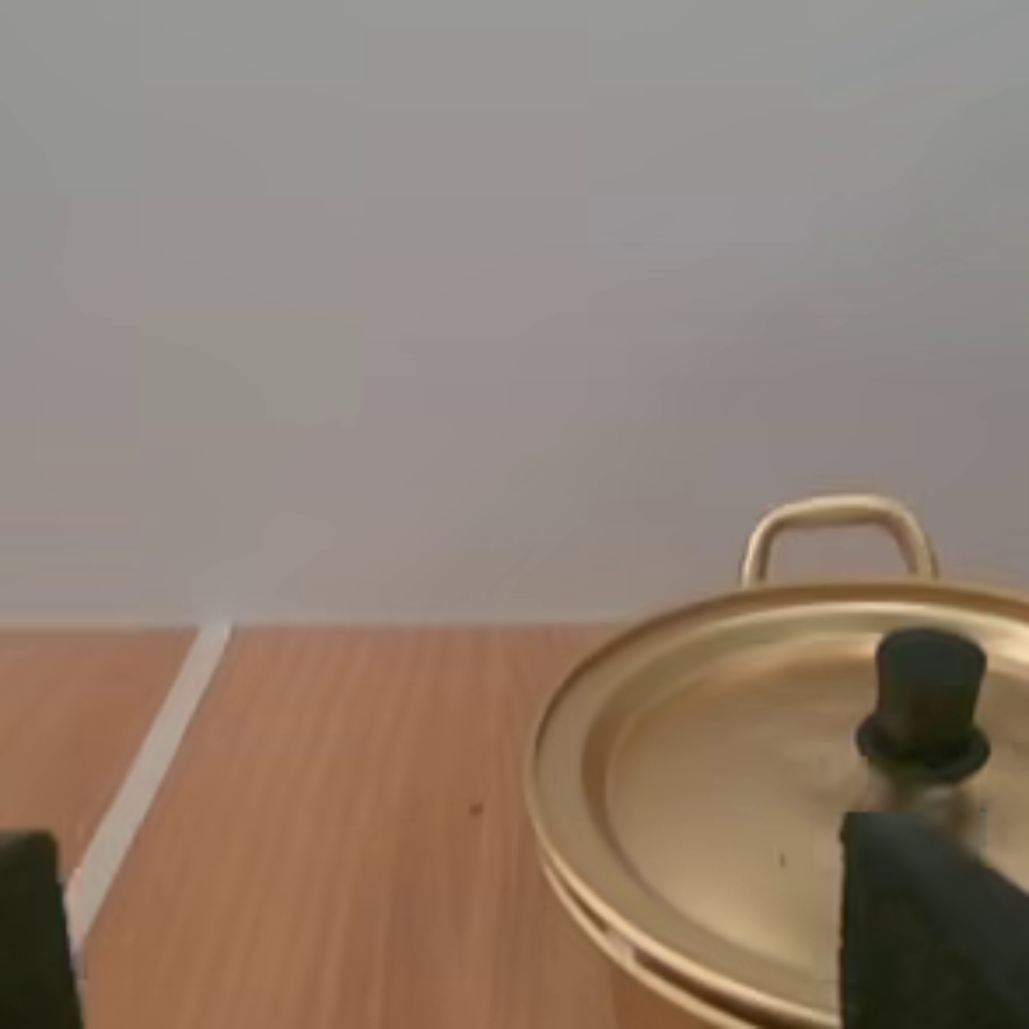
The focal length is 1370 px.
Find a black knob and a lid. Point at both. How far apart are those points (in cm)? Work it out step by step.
Black knob: pixel (925, 743), depth ≈ 28.4 cm
Lid: pixel (708, 747), depth ≈ 30.5 cm
Difference in the image plane ≈ 4.4 cm
Depth difference = 30.5 - 28.4 = 2.1 cm
Distance = √(difference in the image plane² + depth difference²) = √(4.4² + 2.1²) = 4.9 cm
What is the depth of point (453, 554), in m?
0.502
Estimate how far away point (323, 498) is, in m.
0.493
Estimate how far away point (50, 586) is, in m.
0.512
